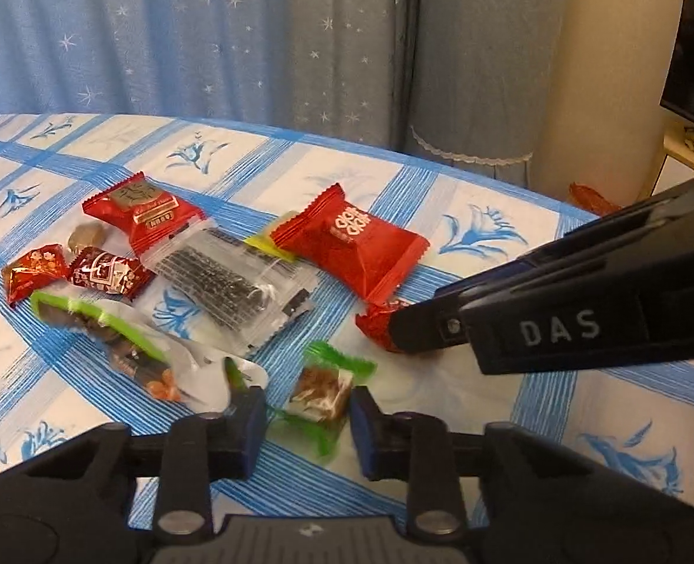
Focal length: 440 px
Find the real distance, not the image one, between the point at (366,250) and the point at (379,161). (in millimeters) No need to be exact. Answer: approx 127 mm
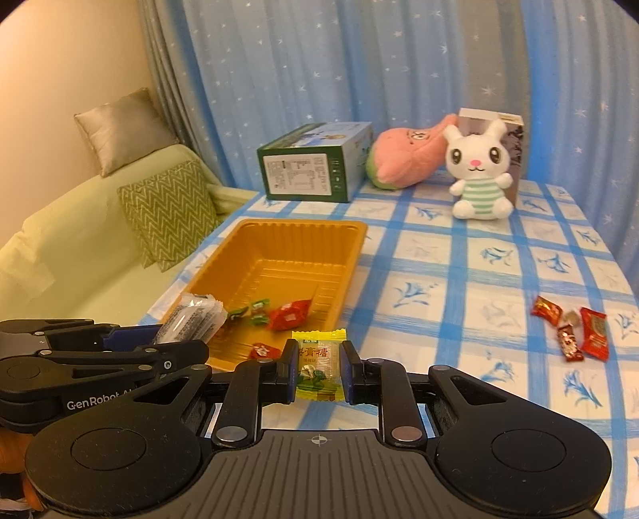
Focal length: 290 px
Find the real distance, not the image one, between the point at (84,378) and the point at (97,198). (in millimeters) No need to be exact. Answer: approx 1309 mm
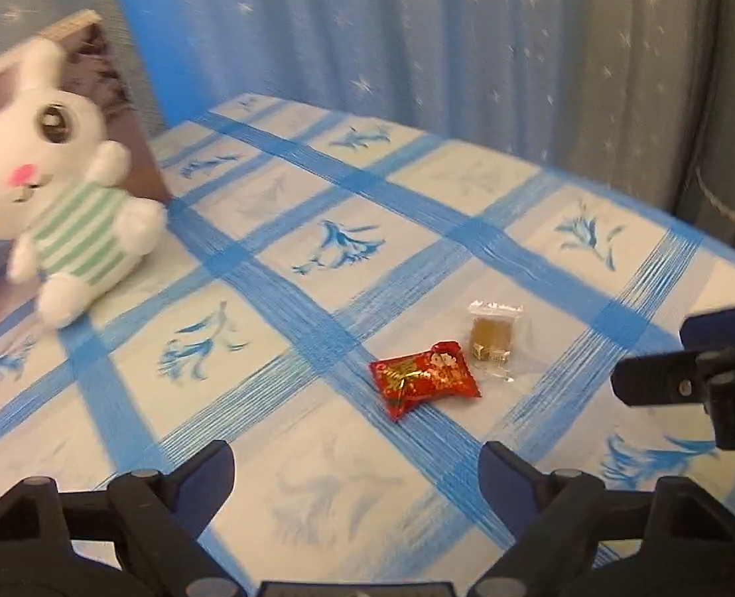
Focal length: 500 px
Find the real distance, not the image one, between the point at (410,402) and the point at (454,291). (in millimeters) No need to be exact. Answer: approx 81 mm
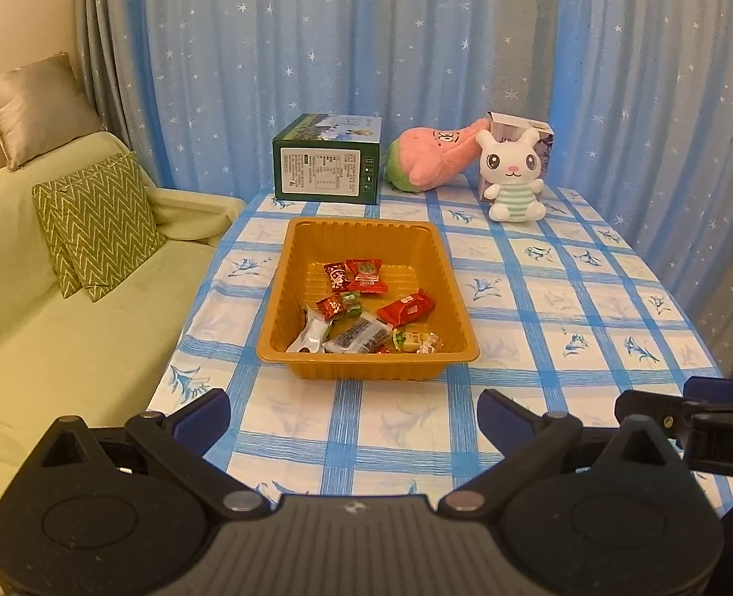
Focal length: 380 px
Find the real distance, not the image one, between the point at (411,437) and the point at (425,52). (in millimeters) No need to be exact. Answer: approx 912 mm
